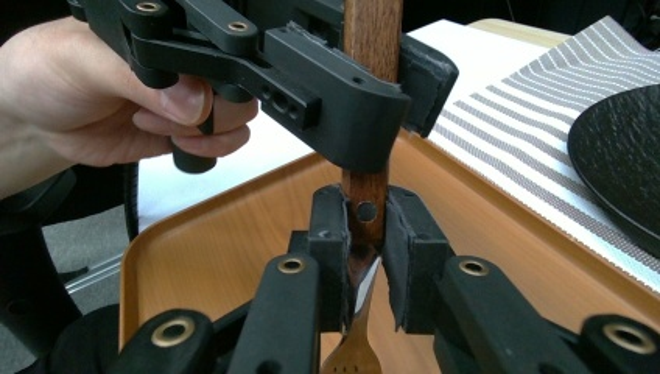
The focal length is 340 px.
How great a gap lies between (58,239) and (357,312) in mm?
1788

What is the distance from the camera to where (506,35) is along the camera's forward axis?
0.469 m

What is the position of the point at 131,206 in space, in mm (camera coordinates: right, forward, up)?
(-195, 332, -19)

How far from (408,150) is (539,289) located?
0.156m

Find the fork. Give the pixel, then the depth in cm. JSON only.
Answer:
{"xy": [352, 352], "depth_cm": 9.3}

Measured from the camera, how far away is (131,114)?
181mm

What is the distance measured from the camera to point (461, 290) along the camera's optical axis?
0.198 feet

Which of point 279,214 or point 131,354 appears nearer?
point 131,354

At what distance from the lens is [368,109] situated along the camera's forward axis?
0.260 feet

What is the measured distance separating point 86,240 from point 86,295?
300 millimetres

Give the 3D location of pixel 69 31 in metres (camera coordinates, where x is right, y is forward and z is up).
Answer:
(-0.111, 0.143, 0.066)

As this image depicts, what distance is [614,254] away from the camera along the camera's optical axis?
204mm

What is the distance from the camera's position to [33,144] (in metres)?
0.179

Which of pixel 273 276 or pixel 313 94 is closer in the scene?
pixel 273 276

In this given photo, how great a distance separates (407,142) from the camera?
1.041 feet

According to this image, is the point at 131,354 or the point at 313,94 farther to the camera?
the point at 313,94

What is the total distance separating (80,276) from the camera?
124.1 centimetres

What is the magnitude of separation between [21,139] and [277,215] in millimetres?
164
